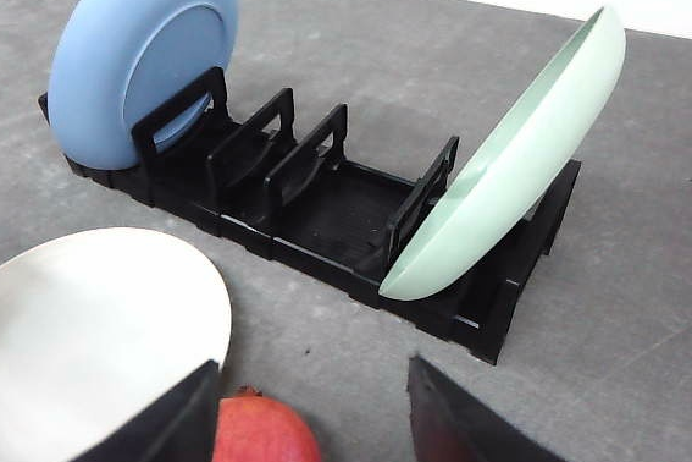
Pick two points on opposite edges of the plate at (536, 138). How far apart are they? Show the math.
Real span ≈ 16.4 cm
Edge pixels: (410, 298), (622, 28)
Span in pixels = sqrt((622 - 410)^2 + (298 - 28)^2) = 343 px
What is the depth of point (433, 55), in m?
0.606
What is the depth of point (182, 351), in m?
0.367
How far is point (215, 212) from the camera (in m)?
0.426
